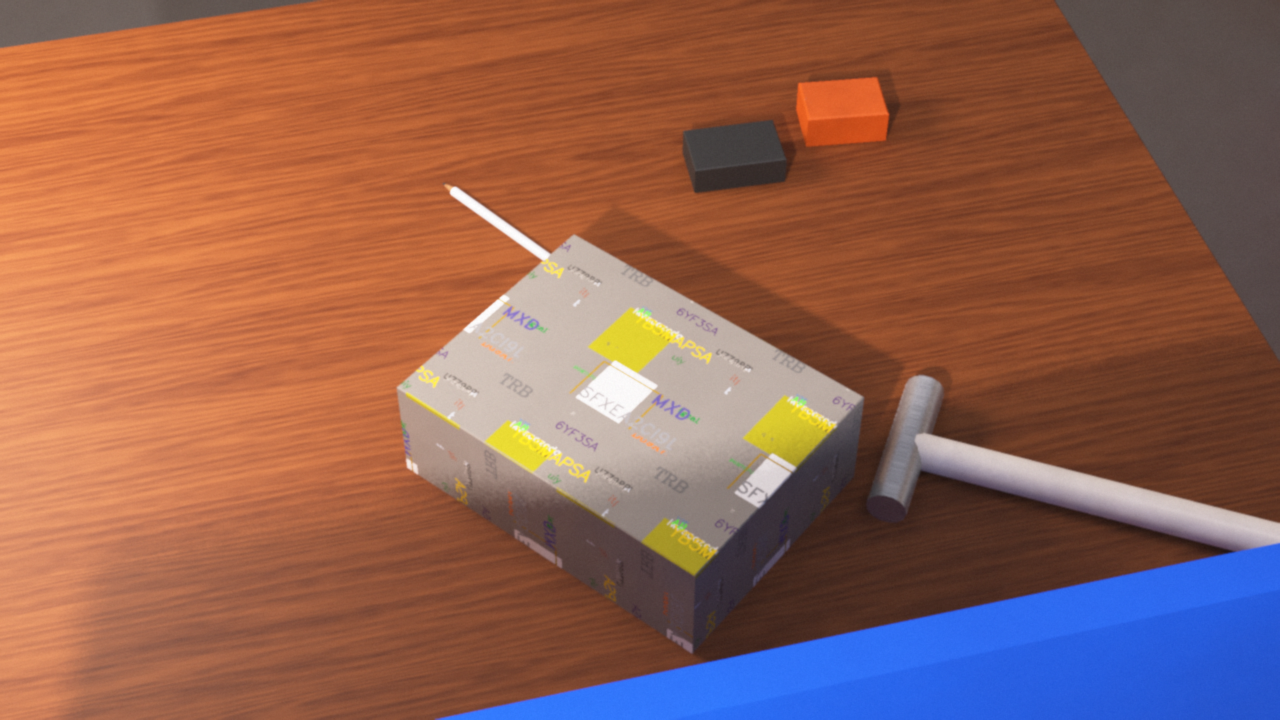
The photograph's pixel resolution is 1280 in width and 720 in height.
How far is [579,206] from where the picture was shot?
1506mm

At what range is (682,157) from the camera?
60.77 inches

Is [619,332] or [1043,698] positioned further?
[619,332]

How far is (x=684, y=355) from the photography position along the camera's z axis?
129.2 cm

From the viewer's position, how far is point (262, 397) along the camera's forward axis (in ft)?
4.519

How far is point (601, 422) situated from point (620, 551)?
0.088 metres

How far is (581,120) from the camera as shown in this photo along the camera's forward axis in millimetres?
1572

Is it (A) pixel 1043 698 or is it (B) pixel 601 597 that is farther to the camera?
(B) pixel 601 597

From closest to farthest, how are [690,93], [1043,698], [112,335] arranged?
[1043,698] → [112,335] → [690,93]

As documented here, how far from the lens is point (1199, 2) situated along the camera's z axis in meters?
3.113

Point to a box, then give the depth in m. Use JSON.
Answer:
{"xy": [734, 156], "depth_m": 1.508}

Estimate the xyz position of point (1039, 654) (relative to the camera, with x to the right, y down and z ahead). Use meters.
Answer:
(0.148, 0.109, 0.737)

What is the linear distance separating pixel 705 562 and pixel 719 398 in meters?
0.130

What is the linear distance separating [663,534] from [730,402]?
0.114 metres

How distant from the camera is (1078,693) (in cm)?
76.6

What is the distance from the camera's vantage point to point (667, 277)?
1.456 meters

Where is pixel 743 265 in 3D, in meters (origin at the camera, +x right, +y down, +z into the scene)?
(0.076, -0.070, 1.464)

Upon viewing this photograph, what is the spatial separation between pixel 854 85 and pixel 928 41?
11.9cm

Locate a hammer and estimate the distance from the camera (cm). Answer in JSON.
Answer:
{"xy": [1039, 482], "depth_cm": 129.9}
